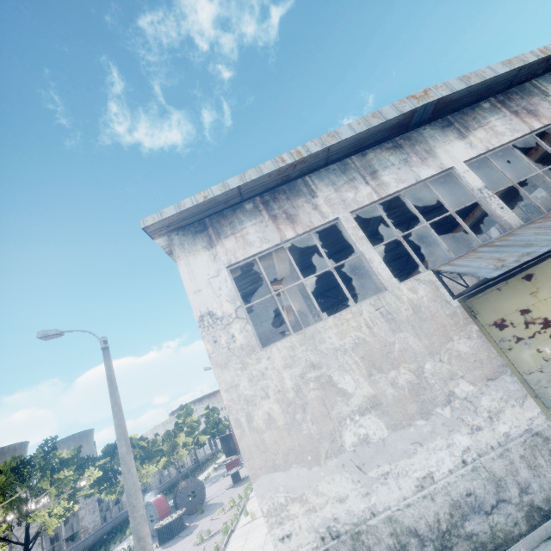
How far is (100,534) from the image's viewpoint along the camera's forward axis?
2247 cm

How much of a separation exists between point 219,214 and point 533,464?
9717mm

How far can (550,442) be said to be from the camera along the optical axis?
5840 mm

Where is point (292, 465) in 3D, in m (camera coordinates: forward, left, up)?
(6.07, -0.37, -4.18)

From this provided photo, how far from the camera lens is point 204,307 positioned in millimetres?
7633

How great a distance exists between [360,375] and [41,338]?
12.0 m

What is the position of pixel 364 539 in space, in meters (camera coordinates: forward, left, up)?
(5.50, -1.78, -5.26)

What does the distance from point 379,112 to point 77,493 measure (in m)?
26.8

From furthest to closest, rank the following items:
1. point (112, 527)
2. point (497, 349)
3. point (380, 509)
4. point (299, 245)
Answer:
point (112, 527) → point (299, 245) → point (497, 349) → point (380, 509)

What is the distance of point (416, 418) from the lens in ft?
20.4

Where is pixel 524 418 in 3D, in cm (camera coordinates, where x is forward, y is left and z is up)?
(604, -546, -314)

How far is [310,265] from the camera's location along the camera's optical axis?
53.0 ft

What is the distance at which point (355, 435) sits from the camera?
20.3 feet

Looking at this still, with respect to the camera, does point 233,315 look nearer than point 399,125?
Yes

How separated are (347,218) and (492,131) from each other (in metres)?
5.94

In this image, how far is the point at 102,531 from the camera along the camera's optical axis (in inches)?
896

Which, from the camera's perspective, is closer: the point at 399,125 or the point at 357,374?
the point at 357,374

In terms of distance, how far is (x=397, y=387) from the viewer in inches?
255

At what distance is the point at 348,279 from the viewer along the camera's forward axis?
75.6 ft

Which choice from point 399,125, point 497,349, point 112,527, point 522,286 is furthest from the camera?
point 112,527

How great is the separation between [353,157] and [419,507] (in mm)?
9405

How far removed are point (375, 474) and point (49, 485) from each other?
2058 centimetres

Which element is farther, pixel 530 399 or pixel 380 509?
pixel 530 399
